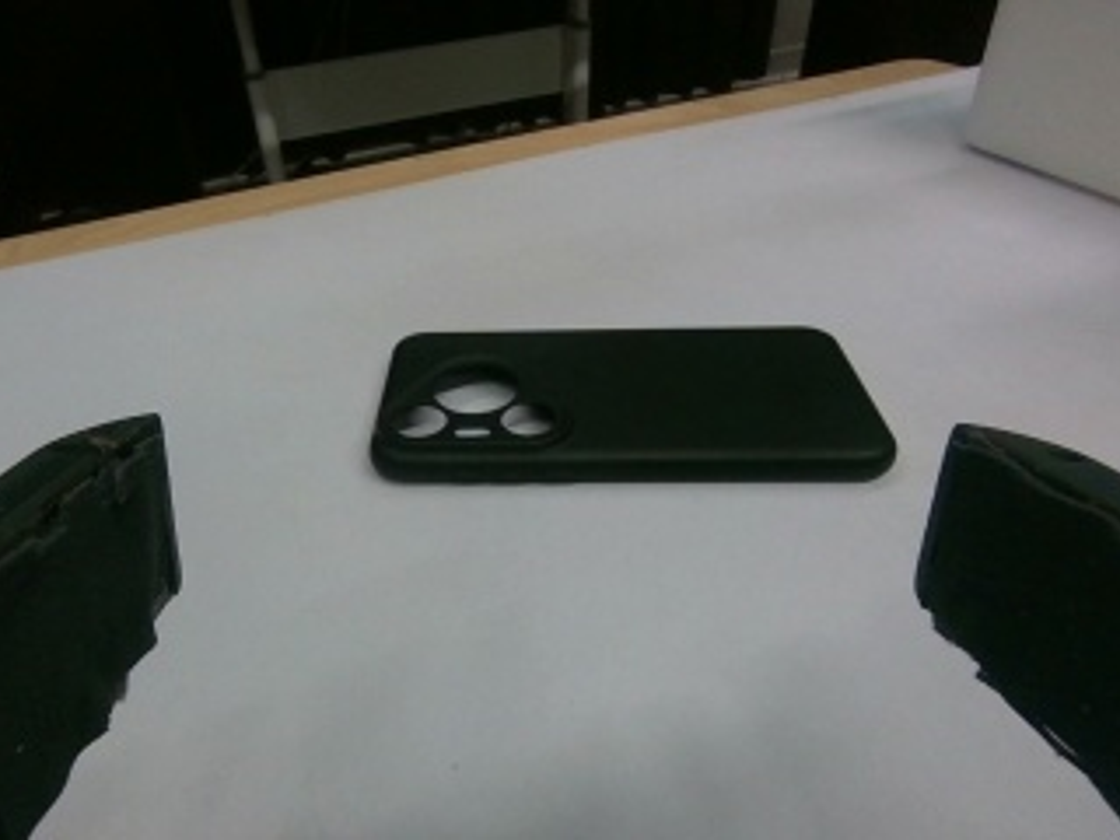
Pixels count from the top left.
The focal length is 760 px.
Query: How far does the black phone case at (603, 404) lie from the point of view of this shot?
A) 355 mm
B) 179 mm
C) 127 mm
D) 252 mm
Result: D
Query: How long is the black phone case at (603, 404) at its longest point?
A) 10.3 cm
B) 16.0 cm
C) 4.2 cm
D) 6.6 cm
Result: B
